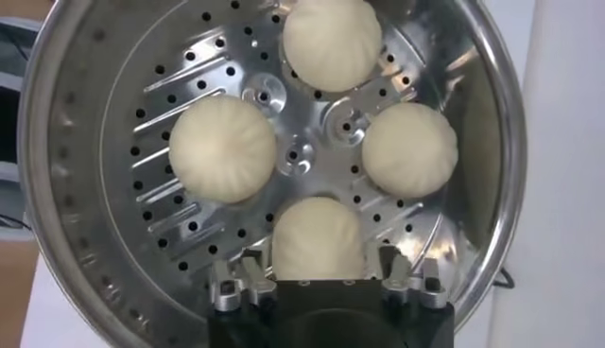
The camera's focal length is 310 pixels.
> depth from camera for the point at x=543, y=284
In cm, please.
45.8 centimeters.
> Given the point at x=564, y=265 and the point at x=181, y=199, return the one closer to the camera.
The point at x=181, y=199.
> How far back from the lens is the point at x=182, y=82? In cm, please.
23.6 centimeters.
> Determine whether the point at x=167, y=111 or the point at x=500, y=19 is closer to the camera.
The point at x=167, y=111.
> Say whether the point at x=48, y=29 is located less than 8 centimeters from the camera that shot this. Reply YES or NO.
NO.
